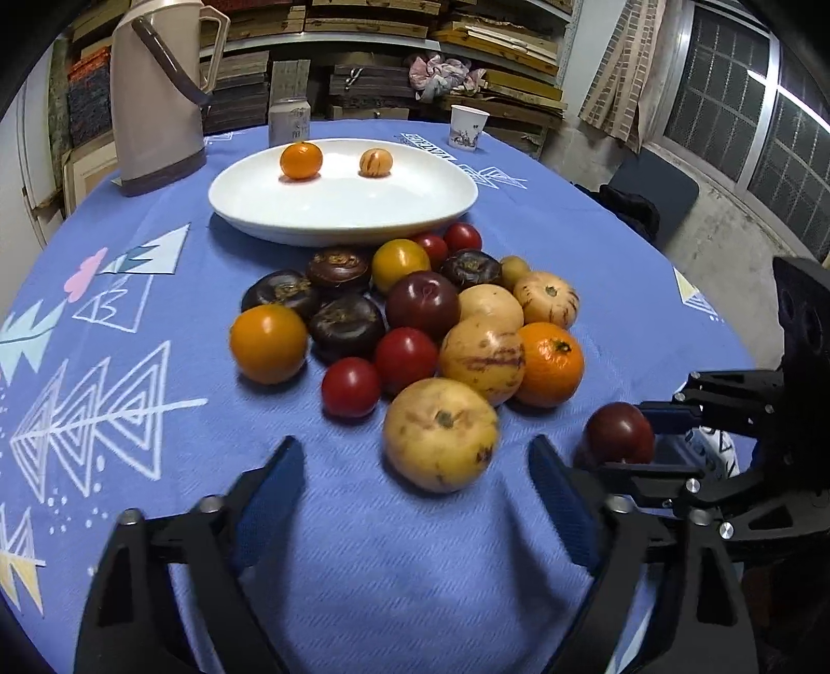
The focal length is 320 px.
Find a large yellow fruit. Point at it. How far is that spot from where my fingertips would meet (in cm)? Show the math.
Where the fingertips would meet: pixel (416, 436), depth ~ 13.1 cm
Large yellow fruit: pixel (439, 426), depth ~ 11.4 cm
Forward = object depth - fingertip depth = 11.4 - 13.1 = -1.7 cm
Right of the fingertips ~ 0.9 cm
Down from the fingertips ~ -0.8 cm
Straight-line distance = sqrt(forward**2 + right**2 + down**2) = sqrt((-1.7)**2 + 0.9**2 + (-0.8)**2) = 2.1 cm
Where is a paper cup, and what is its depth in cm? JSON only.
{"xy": [468, 122], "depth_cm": 46.3}
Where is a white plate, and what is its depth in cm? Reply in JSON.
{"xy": [338, 207], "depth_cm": 26.6}
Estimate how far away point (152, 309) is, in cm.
16.7
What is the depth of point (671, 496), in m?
0.091
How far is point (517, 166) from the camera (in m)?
0.492
